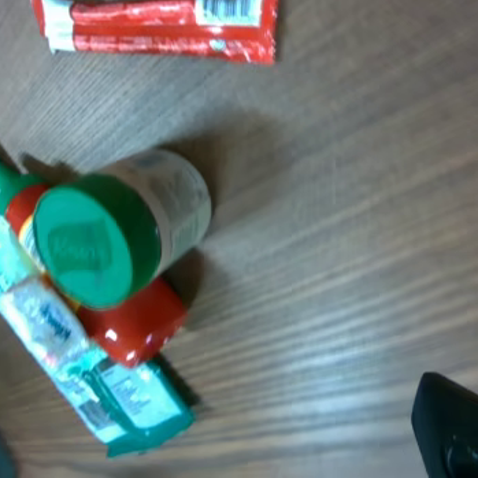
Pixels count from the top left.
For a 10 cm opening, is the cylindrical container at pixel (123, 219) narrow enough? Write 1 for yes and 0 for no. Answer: 1
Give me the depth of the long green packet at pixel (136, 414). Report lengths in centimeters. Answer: Roughly 36.8 cm
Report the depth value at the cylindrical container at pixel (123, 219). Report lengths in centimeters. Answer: Roughly 20.4 cm
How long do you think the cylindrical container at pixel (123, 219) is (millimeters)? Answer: Roughly 98 mm
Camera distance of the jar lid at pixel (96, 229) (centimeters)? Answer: Roughly 20.8 cm
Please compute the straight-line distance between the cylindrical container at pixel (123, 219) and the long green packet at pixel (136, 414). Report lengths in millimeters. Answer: Roughly 228 mm
